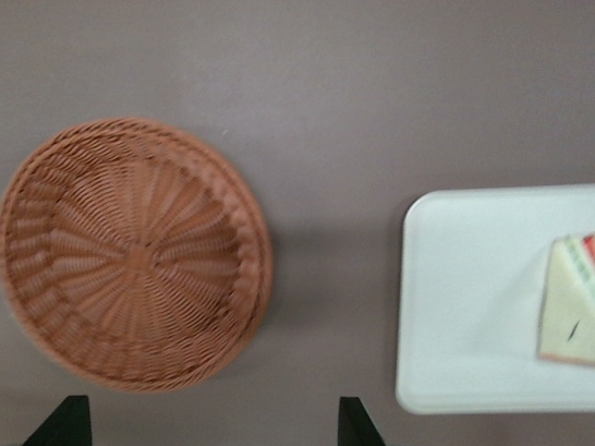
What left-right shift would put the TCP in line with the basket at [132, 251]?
119 mm to the left.
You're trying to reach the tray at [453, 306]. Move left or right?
Right.
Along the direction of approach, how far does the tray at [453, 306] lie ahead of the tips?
318 mm.
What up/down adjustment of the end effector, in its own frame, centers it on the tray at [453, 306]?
47 mm down.
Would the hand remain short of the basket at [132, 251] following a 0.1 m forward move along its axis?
Yep.
